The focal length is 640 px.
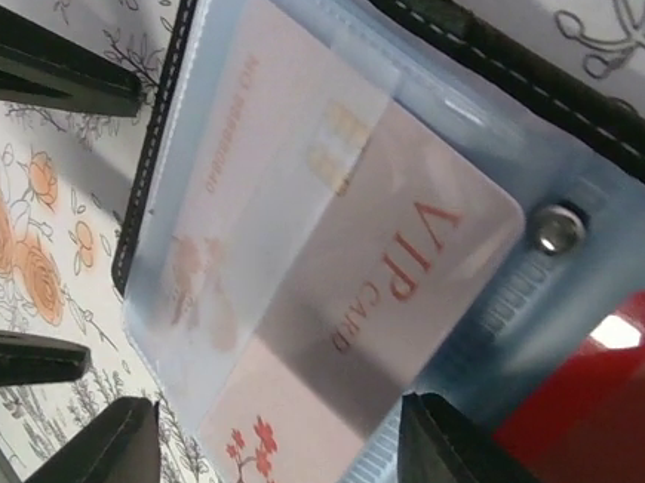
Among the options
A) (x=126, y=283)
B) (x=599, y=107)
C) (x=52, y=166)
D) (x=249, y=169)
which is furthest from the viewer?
(x=52, y=166)

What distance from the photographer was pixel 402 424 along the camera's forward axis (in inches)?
3.67

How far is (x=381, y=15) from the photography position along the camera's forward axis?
0.083 metres

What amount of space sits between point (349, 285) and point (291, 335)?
1.7cm

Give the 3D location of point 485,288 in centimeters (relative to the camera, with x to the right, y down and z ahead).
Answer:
(2.0, 0.6, 8.2)

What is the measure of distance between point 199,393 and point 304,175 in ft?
0.187

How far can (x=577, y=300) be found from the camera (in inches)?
3.05

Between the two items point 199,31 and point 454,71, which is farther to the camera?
point 199,31

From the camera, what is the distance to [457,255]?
0.082 metres

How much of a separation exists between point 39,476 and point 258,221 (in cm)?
5.2

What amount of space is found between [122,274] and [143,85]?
0.049m

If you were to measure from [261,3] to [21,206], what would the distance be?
143mm

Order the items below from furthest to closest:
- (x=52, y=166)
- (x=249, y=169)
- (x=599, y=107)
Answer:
(x=52, y=166) > (x=249, y=169) > (x=599, y=107)

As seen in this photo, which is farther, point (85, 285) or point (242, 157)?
point (85, 285)

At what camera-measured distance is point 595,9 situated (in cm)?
7.3

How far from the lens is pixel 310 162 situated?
94 mm

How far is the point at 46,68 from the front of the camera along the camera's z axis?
117mm

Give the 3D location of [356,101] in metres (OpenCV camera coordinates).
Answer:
(0.004, -0.019, 0.086)

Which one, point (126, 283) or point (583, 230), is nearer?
point (583, 230)

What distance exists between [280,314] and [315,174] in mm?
26

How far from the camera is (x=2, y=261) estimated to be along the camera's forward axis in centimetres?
22.5

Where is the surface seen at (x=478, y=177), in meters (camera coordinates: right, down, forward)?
(0.018, -0.008, 0.077)

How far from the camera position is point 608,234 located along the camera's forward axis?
0.075 metres
